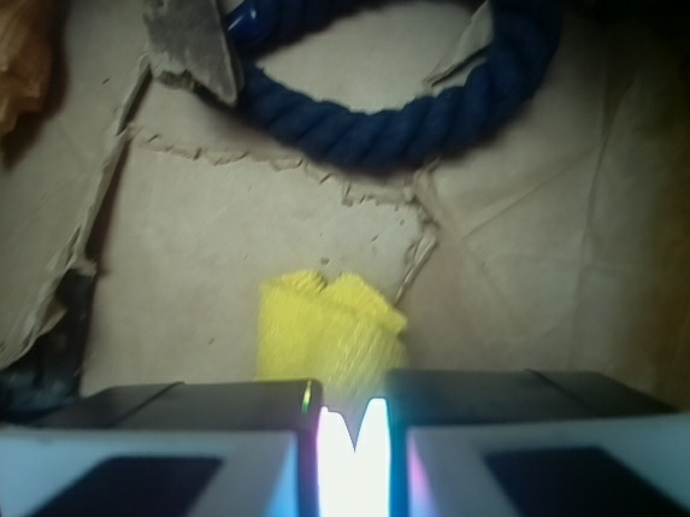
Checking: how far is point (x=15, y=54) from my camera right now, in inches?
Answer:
4.3 in.
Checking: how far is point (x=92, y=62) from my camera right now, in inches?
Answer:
5.2 in.
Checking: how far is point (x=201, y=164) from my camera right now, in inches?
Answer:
5.1 in.
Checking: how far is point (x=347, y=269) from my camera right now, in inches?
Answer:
5.0 in.
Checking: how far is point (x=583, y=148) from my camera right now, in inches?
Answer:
4.6 in.
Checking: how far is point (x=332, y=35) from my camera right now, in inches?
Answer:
5.0 in.
